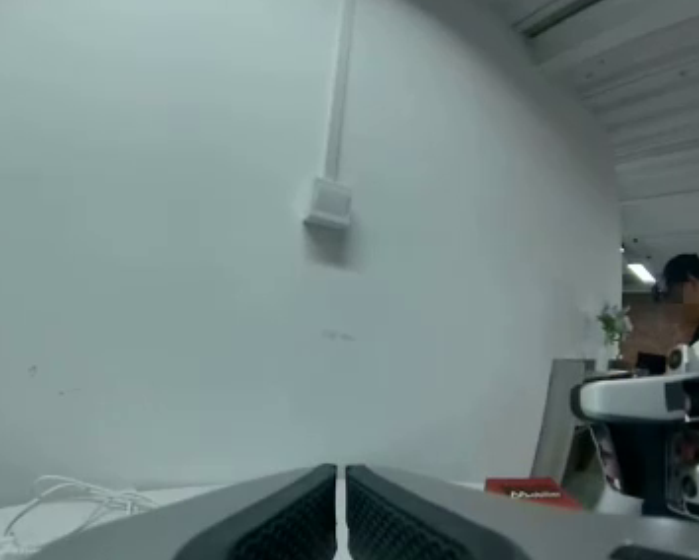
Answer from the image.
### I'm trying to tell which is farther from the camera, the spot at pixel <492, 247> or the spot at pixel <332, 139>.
Of the spot at pixel <492, 247> and the spot at pixel <332, 139>, the one with the larger depth is the spot at pixel <492, 247>.

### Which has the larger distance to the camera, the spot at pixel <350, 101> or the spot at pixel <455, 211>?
From the camera's viewpoint, the farther of the spot at pixel <350, 101> and the spot at pixel <455, 211> is the spot at pixel <455, 211>.

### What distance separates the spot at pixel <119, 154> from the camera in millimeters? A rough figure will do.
Seen from the camera, the spot at pixel <119, 154> lies at a depth of 444 millimetres.

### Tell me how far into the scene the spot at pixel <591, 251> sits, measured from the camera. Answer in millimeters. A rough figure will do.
In camera coordinates, the spot at pixel <591, 251> has a depth of 1289 millimetres.

